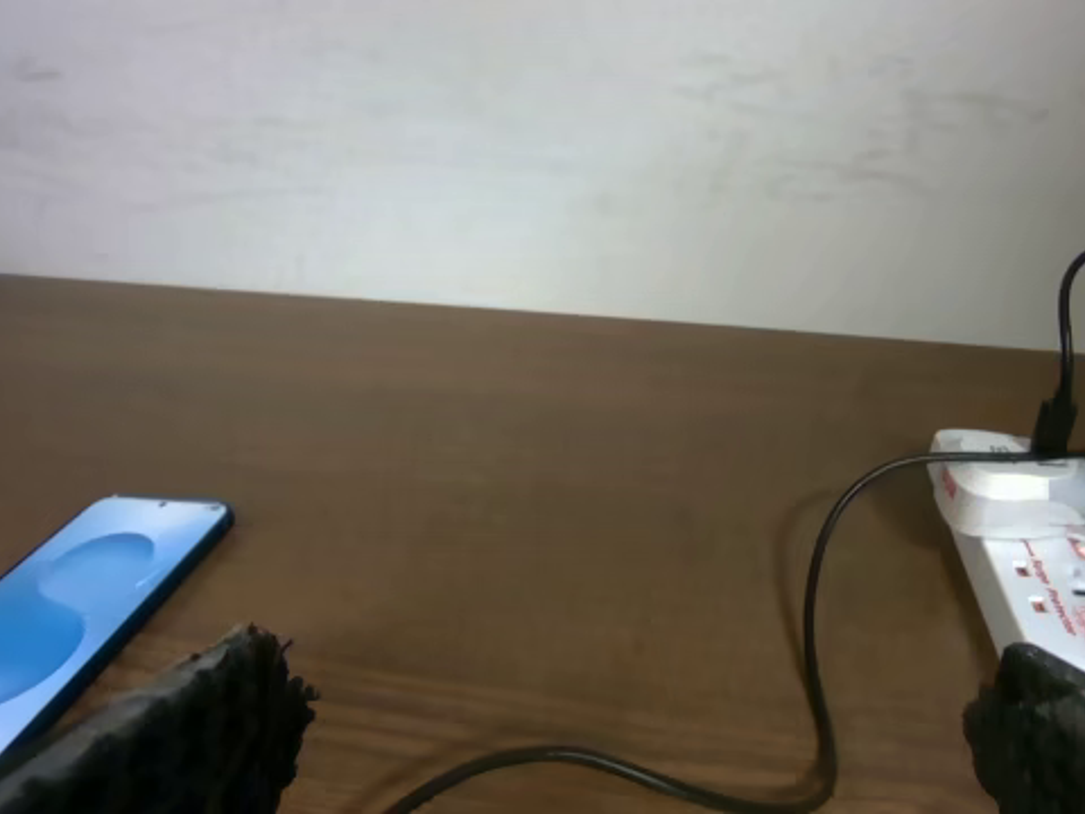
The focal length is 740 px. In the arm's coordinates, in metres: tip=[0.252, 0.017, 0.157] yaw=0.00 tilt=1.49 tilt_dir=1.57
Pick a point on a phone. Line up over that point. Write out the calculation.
Phone: at (25, 645)
Where the gripper would land: below the picture
Error right in the picture ≈ -0.244 m
Error up in the picture ≈ 0.139 m
Picture right, in the arm's axes = (cos(yaw), sin(yaw)) = (cos(0.00), sin(0.00)) = (1.000, 0.000)
Picture up, in the arm's axes = (-sin(yaw), cos(yaw)) = (0.000, 1.000)
Move = error right × picture right + error up × picture up = -0.244 × (1.000, 0.000) + 0.139 × (0.000, 1.000) = (-0.244, 0.139) m
Goal = tip + move = (0.252, 0.017) + (-0.244, 0.139) = (0.008, 0.156) m
Length of the move = √((-0.244)² + 0.139²) = 0.281 m
Lined up already (within 0.02 m)? 0.281 ≥ 0.02, so no
